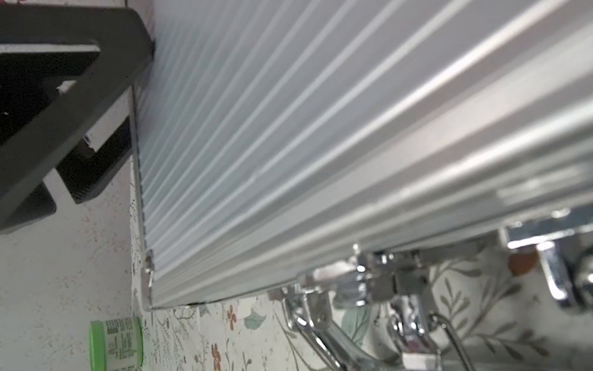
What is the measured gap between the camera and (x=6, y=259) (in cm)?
61.5

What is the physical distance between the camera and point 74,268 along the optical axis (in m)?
0.654

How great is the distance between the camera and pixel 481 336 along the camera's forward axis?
0.103m

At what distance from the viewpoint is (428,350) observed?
92 mm

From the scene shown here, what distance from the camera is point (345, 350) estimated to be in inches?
5.75

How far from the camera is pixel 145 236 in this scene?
16.4 centimetres

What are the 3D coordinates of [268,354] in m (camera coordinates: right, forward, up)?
(-0.014, 0.221, -0.085)

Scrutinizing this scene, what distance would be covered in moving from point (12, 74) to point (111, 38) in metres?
0.041

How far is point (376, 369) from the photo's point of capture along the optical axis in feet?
0.457

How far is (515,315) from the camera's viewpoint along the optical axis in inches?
3.73

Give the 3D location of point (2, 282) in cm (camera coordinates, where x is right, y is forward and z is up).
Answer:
(-39.4, 61.5, -12.7)

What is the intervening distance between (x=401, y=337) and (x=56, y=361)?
70.3cm

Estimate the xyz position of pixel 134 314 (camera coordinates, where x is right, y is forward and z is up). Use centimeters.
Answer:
(-21.8, 59.4, -16.8)

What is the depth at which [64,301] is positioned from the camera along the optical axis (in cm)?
65.1
